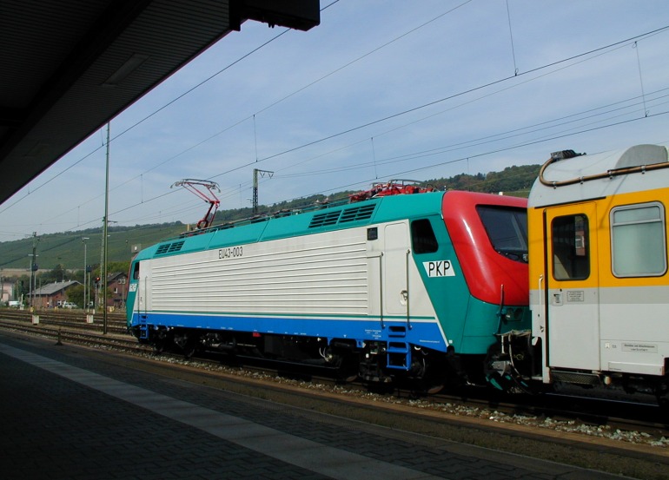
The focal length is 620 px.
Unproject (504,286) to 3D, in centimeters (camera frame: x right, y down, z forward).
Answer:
(281, 78, 1030)

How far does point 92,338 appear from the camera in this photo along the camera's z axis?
2964cm

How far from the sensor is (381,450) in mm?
6777

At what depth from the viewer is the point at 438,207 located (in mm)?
10875

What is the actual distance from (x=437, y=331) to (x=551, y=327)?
2273 mm

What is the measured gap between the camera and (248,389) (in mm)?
12062

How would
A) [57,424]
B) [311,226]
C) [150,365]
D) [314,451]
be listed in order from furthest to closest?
1. [150,365]
2. [311,226]
3. [57,424]
4. [314,451]

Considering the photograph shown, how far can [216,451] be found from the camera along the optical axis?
21.7 feet

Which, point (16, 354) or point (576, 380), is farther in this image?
point (16, 354)

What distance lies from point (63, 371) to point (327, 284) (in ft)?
21.1

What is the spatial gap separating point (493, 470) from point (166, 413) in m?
4.91

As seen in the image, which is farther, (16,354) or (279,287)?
(16,354)

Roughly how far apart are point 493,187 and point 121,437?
3338 centimetres

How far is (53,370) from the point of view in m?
14.6

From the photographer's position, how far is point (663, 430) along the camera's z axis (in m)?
8.28

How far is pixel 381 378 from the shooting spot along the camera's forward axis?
11945 millimetres

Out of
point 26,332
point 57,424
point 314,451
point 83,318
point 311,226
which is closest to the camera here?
point 314,451

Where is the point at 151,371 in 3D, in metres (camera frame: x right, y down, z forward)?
(-4.47, 3.23, 15.22)

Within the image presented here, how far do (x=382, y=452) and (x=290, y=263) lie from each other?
8132 millimetres

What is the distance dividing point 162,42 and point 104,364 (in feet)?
34.3

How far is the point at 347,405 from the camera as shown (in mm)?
10914

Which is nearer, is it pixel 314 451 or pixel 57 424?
pixel 314 451

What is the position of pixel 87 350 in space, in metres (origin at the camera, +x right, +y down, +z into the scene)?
(-9.28, 4.14, 23.38)
